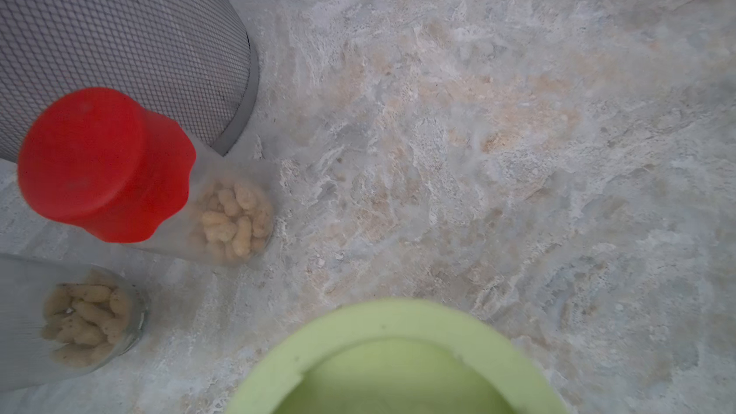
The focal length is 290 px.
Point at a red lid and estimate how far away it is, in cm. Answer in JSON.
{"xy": [106, 158], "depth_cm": 13.9}
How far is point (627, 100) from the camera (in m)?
0.26
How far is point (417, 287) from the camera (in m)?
0.24
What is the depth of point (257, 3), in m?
0.32
